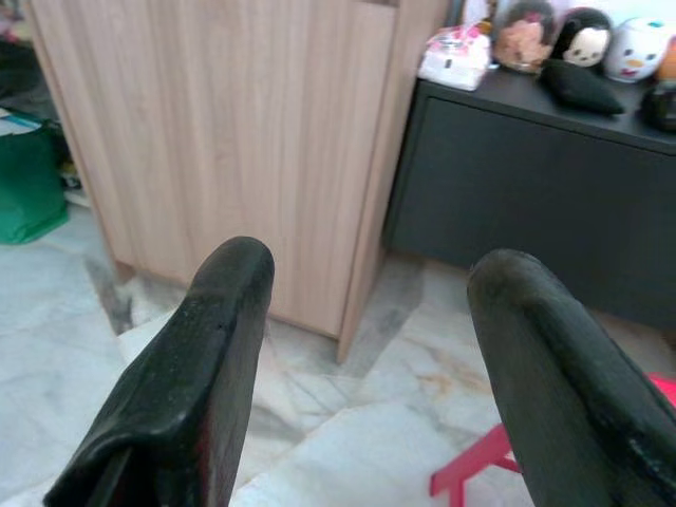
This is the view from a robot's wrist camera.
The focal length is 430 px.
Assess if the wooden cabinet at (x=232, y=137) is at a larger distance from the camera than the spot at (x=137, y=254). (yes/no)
no
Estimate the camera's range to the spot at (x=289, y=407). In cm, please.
85.0 centimeters
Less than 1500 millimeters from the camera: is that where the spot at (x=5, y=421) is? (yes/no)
yes
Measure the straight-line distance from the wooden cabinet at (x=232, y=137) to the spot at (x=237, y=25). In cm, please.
16.4 centimeters
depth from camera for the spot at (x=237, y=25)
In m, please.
0.552 meters
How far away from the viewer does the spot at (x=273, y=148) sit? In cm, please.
65.3 centimeters
